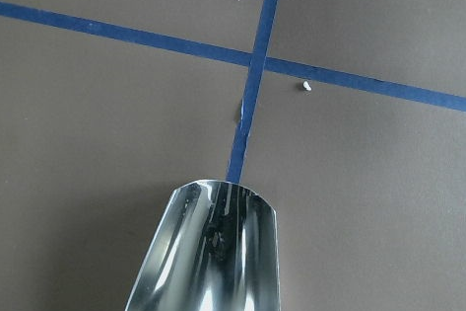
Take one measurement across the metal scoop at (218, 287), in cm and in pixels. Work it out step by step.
Actual size ≈ 9.4 cm
Edges: (133, 287), (278, 287)
Size in the image = 278 − 133 = 145 px
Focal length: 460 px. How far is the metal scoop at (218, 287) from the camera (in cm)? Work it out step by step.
Depth = focal length × actual size / size in the image = 460 × 9.4 / 145 = 29.8 cm
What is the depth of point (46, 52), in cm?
32.8
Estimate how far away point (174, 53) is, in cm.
32.9
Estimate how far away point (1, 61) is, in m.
0.327
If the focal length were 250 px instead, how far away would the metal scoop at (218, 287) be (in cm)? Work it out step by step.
Depth = focal length × actual size / size in the image = 250 × 9.4 / 145 = 16.2 cm
